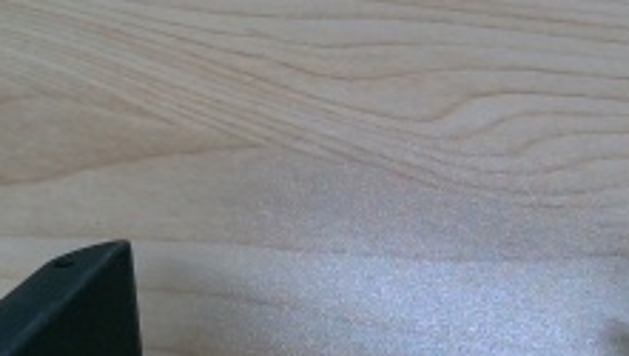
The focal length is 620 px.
Guess how far point (340, 66) is from the lens. Tell me briefly.
Answer: Relative to the camera, point (340, 66) sits at a depth of 106 mm.
Guess how far point (459, 126) is from the lens. Tell me briefly.
Answer: Relative to the camera, point (459, 126) sits at a depth of 97 mm.
Guess how far point (570, 203) is from the lens. Tell me briefly.
Answer: Relative to the camera, point (570, 203) sits at a depth of 89 mm.
Guess how far point (129, 89) is from the lens. Tell me briefly.
Answer: Relative to the camera, point (129, 89) sits at a depth of 105 mm.
Guess how far point (277, 183) is from the lens. Tell me briefly.
Answer: Relative to the camera, point (277, 183) sits at a depth of 93 mm.
Guess how far point (27, 152) is from the lens. Tell me briefly.
Answer: Relative to the camera, point (27, 152) sits at a depth of 99 mm.
What distance separates point (445, 291) from the camera? Tell me briefly.
Answer: Point (445, 291) is at a depth of 82 mm.
